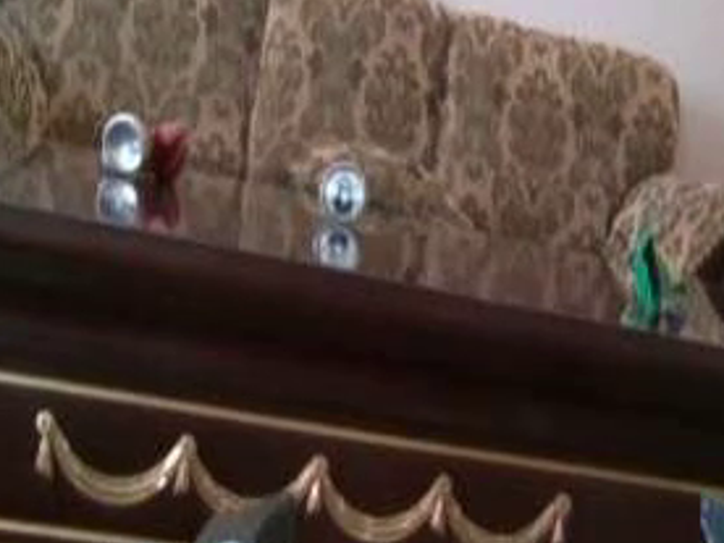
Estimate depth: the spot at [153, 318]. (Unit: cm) 70.5
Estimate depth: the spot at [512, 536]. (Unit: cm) 75.9
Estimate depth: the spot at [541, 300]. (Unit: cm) 78.2
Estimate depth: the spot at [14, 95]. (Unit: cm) 217.6
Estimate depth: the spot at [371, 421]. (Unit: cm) 74.0
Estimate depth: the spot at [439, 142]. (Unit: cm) 252.0
